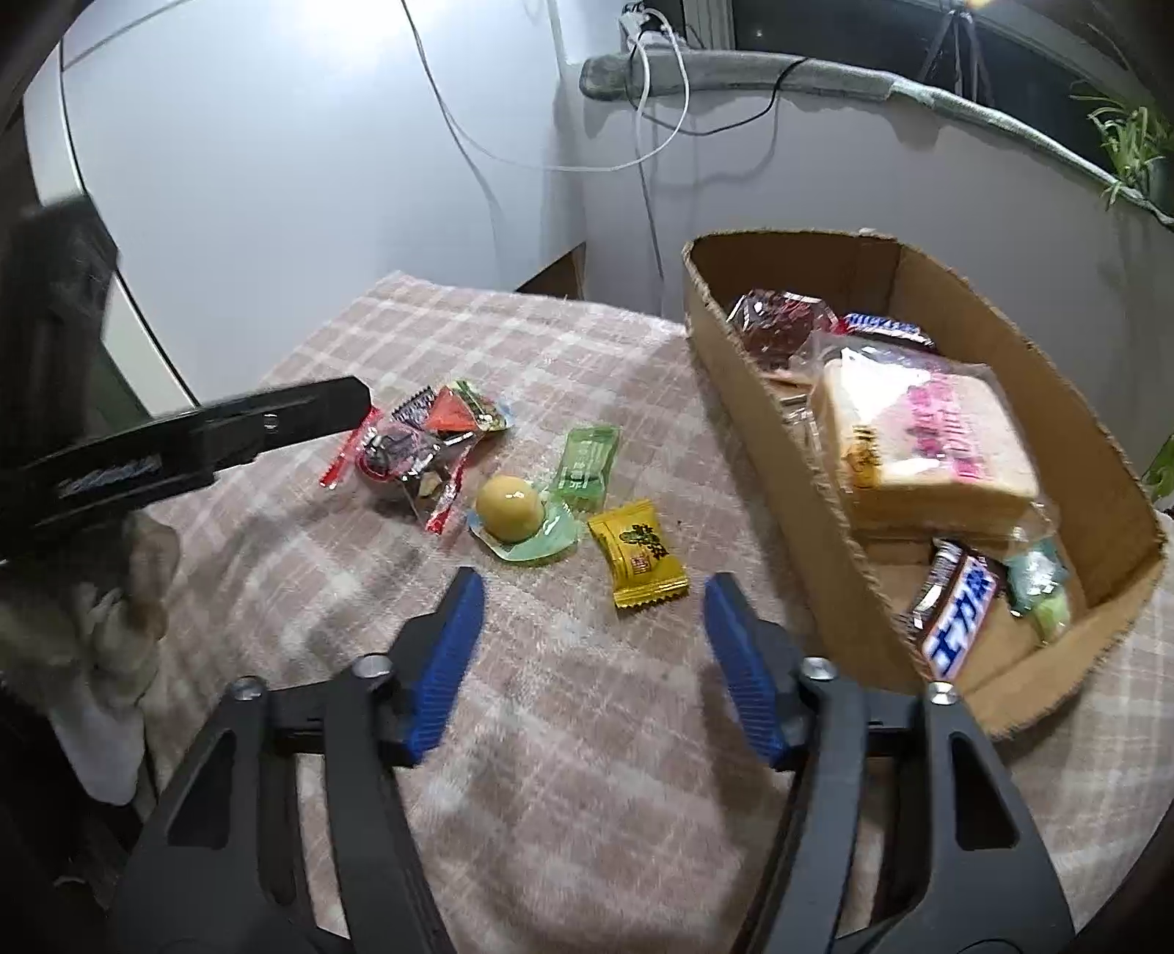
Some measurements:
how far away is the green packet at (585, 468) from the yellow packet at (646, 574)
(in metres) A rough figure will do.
As the crow flies, the yellow packet at (646, 574) to the green packet at (585, 468) is 0.06 metres.
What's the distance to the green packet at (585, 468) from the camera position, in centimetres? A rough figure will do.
The distance between the lens and the green packet at (585, 468) is 20 centimetres.
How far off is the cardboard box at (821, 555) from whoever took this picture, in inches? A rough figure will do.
The camera sees the cardboard box at (821, 555) at a depth of 5 inches.
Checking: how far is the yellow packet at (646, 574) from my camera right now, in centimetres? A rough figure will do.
In this image, the depth of the yellow packet at (646, 574) is roughly 16 centimetres.
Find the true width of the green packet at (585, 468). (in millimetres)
The real-world width of the green packet at (585, 468) is close to 23 millimetres.
